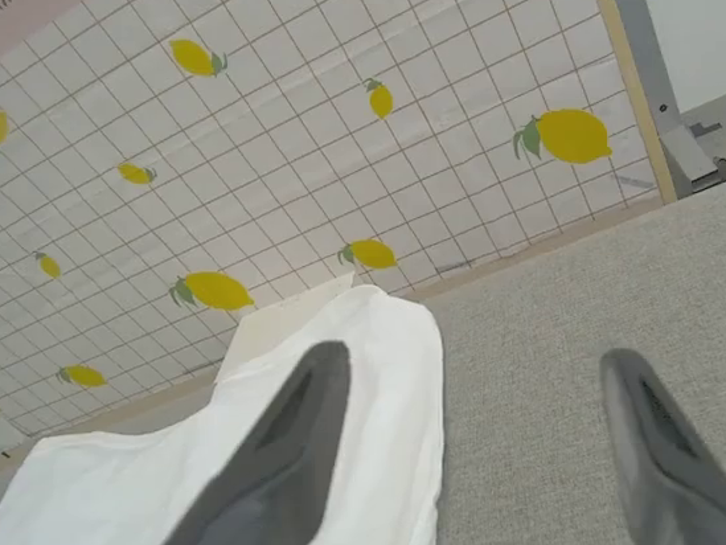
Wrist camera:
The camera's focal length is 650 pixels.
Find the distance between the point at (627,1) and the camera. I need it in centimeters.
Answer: That's 87.1 centimeters.
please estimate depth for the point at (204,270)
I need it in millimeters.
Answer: I'd say 1048 millimeters.
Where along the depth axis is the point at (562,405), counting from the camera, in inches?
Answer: Somewhere near 11.2 inches.
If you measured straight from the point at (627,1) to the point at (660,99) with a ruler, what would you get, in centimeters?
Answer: I'd say 15.8 centimeters.
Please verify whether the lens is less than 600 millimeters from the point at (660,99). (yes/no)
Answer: no
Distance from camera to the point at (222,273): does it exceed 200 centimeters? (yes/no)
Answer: no
